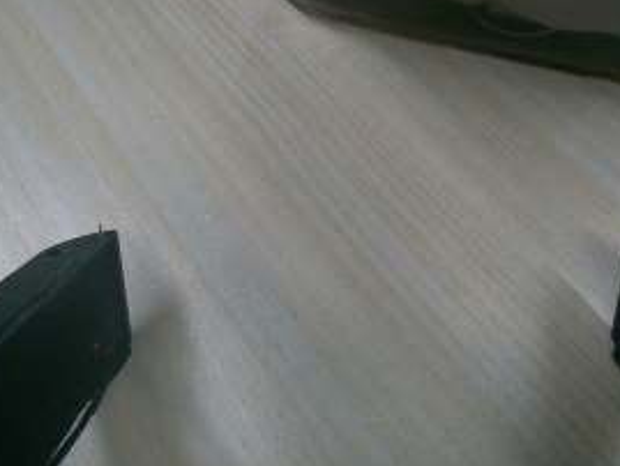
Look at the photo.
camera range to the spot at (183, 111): 122mm
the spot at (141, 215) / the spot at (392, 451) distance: 70mm
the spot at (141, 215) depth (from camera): 111mm
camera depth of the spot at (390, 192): 112mm
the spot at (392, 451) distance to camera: 91mm
